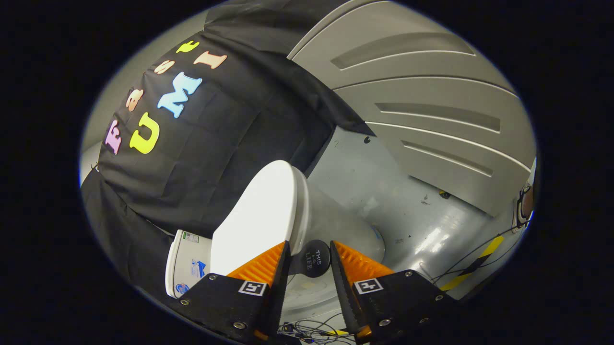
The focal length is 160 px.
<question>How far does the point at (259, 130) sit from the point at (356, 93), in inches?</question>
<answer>33.4 inches</answer>
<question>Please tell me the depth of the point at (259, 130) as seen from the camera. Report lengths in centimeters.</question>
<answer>94.3 centimeters</answer>
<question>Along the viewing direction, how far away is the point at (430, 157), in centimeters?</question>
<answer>25.2 centimeters</answer>
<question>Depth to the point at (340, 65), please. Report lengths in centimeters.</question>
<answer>17.0 centimeters</answer>
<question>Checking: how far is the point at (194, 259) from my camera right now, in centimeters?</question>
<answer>31.0 centimeters</answer>
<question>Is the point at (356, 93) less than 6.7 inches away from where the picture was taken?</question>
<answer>no</answer>
